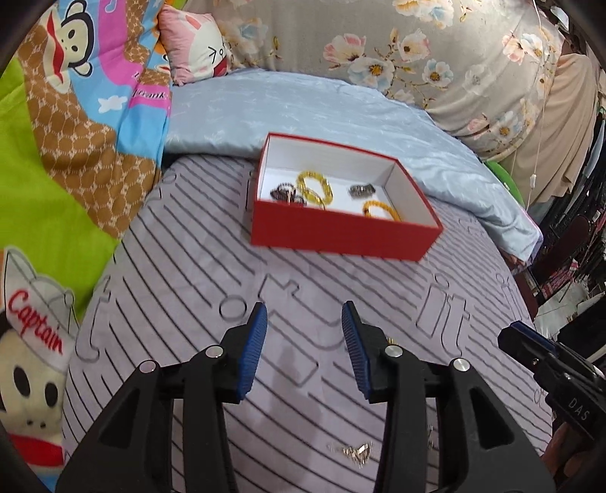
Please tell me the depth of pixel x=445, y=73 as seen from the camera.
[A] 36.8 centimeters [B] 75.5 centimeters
[B]
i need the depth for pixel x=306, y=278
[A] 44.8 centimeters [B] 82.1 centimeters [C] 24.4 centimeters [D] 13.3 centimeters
[C]
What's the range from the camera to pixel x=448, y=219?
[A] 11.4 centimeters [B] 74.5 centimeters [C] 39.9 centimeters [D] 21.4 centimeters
[C]
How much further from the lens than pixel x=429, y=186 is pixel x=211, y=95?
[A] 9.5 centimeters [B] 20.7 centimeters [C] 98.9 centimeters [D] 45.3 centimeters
[A]
